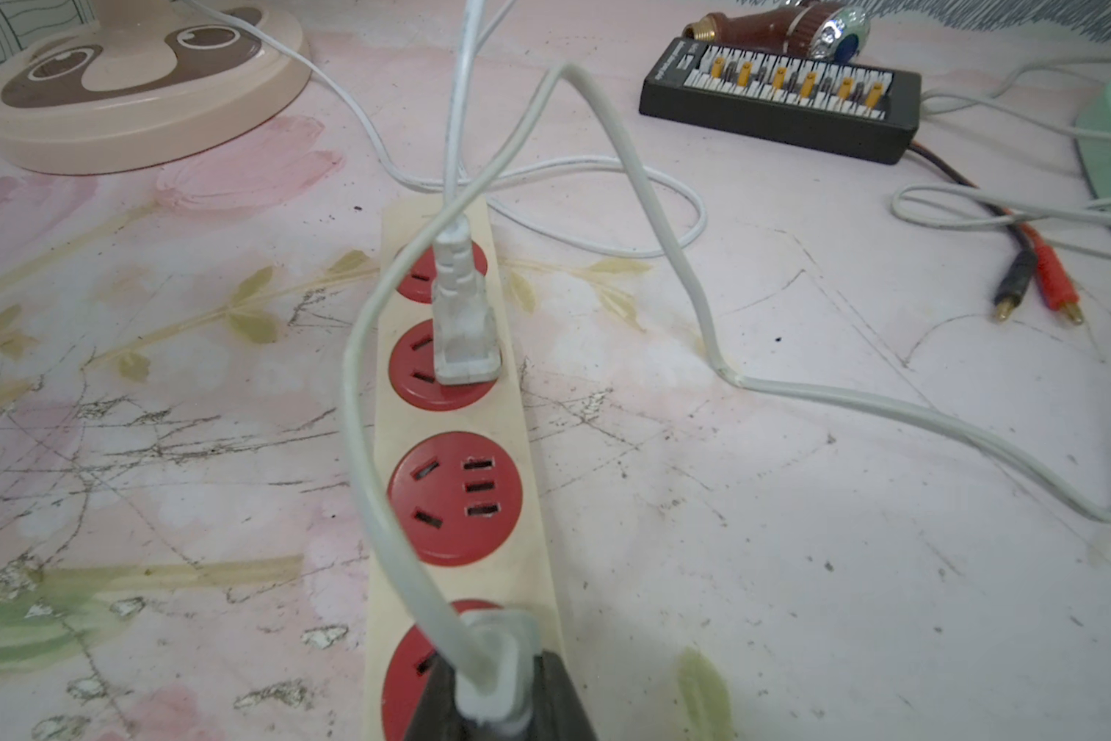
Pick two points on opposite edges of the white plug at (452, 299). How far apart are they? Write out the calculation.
Physical span ≈ 1.6 cm
Edges: (431, 301), (487, 298)
Span in the image = sqrt((487 - 431)^2 + (301 - 298)^2) = 56 px
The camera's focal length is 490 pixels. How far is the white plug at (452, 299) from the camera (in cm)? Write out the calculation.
Distance from the camera = focal length * physical span / span in the image = 490 * 1.6 / 56 = 14.0 cm
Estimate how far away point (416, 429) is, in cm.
14.7
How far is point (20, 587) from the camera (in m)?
0.156
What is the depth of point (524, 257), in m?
0.237
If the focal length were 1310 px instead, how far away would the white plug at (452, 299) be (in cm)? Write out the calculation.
Distance from the camera = focal length * physical span / span in the image = 1310 * 1.6 / 56 = 37.4 cm
